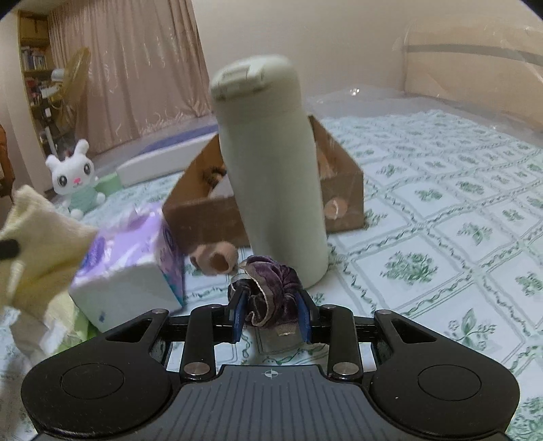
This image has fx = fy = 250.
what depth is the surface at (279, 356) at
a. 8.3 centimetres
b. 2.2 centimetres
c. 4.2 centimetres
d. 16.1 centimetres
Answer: d
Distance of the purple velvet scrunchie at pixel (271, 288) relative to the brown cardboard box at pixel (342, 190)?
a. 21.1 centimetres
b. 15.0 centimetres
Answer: b
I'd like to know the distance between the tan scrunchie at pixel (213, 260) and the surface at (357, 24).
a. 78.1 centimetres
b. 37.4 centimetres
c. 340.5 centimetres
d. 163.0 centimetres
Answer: d
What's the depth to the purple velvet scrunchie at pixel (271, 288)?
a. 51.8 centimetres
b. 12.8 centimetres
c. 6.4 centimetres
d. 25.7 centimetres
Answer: b
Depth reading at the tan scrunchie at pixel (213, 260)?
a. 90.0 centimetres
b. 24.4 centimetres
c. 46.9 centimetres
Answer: b
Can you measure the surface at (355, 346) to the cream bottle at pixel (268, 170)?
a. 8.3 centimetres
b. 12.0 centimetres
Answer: b
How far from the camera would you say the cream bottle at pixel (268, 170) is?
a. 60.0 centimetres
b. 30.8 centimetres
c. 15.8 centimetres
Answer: c
